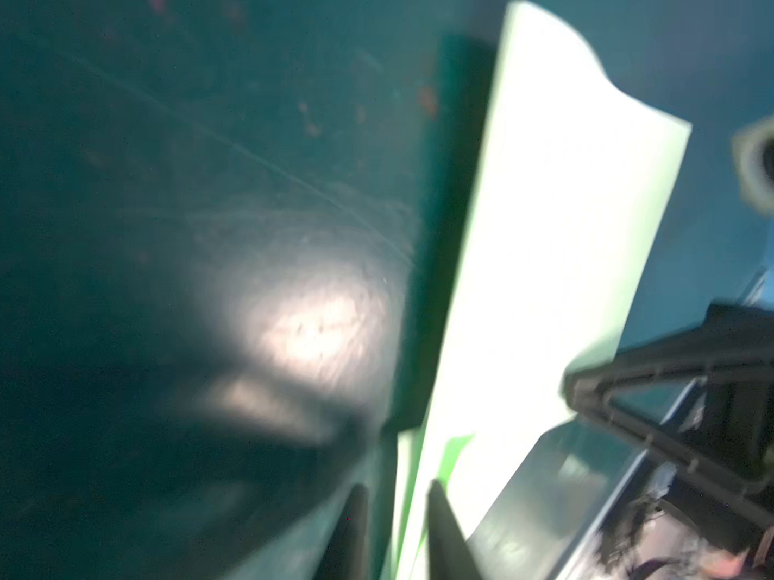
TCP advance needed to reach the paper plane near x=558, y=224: 51 millimeters.
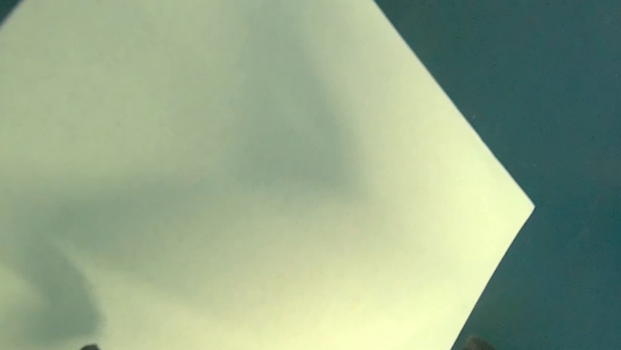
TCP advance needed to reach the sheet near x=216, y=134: 38 millimeters.
